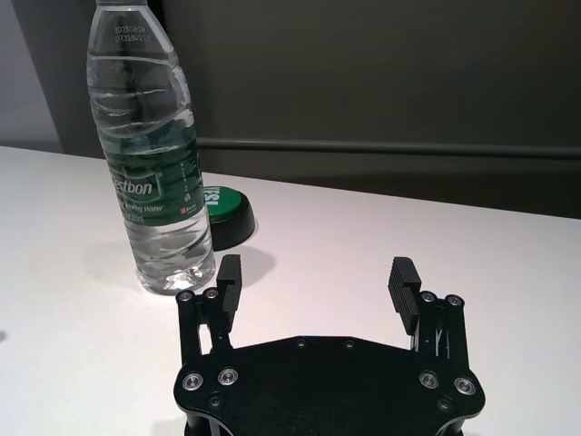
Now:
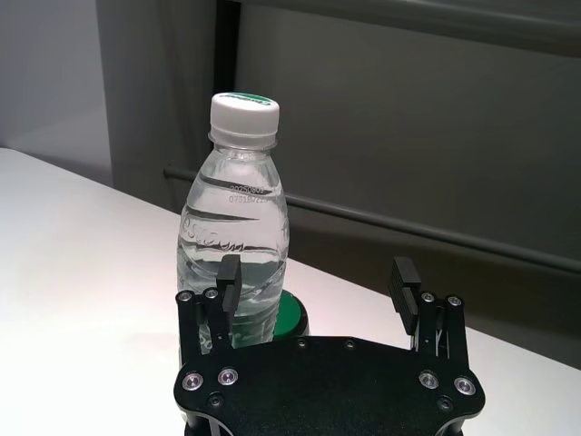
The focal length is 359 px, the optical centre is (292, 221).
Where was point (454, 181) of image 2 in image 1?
[393, 100]
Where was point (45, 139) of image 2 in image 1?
out of view
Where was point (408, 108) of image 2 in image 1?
[336, 37]
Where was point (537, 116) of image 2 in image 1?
[454, 20]
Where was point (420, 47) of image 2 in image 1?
out of view
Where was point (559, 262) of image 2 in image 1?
[494, 149]
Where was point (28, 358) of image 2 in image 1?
[0, 274]
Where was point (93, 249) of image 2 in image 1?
[50, 197]
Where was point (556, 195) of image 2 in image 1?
[487, 94]
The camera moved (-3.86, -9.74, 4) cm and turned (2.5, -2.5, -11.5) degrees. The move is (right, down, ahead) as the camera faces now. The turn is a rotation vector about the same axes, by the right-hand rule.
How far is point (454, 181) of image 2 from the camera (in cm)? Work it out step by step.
In image 1: (393, 100)
Lens distortion: small
Corrected for the turn = (393, 100) rotated by (-2.5, 2.5, 11.5) degrees = (429, 140)
Disparity in y = 140 - 181 = -41 px
Pixels from centre = 140 - 221 = -81 px
Depth = (focal length × move down - pixels from centre × move ahead) / disparity = (359 × (-9.74) - (-81) × 4) / (-41) = (-3496.66 - (-324)) / (-41) = -3172.66 / (-41) = 77.4 cm
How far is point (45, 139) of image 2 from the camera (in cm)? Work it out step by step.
In image 1: out of view, so can't triangulate
Depth by eye ≈ 56.6 cm
